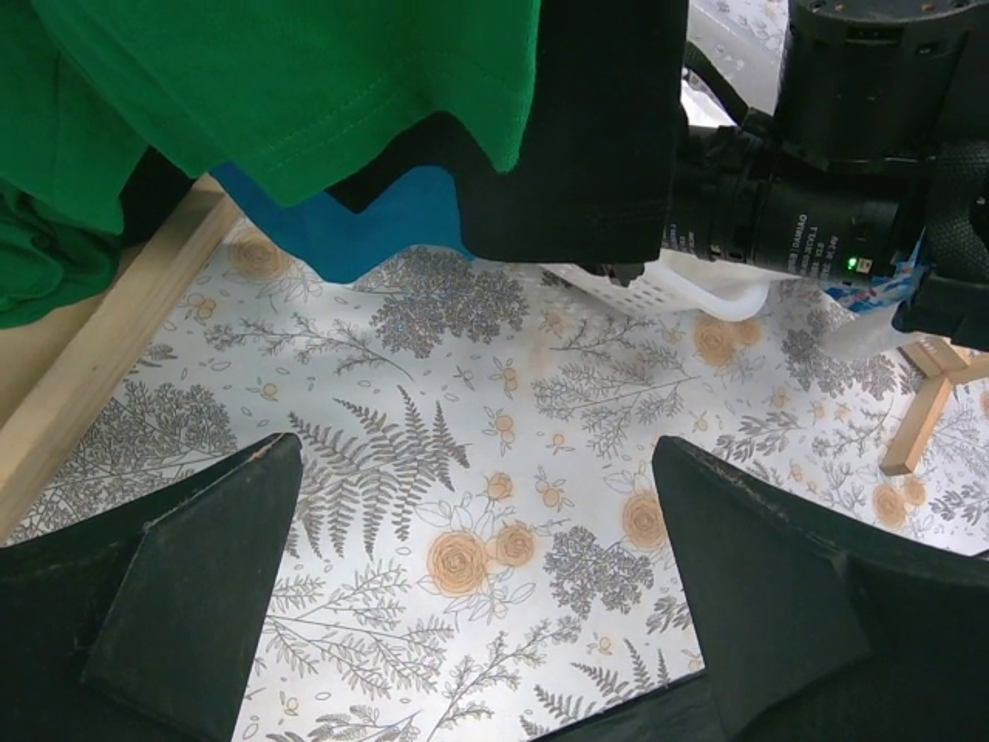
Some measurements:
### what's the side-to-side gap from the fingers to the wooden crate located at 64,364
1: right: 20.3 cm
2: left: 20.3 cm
2

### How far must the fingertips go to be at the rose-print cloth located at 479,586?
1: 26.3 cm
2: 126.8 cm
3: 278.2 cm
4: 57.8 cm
1

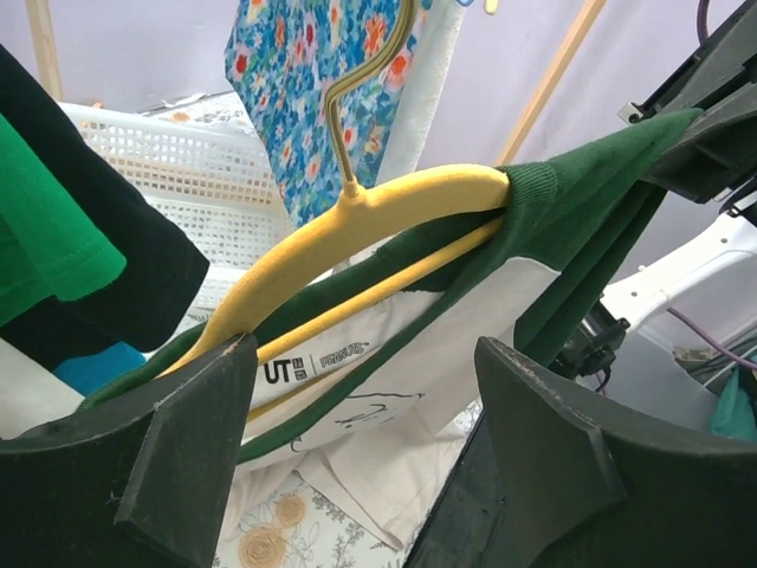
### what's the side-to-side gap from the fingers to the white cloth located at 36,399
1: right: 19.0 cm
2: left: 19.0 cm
2

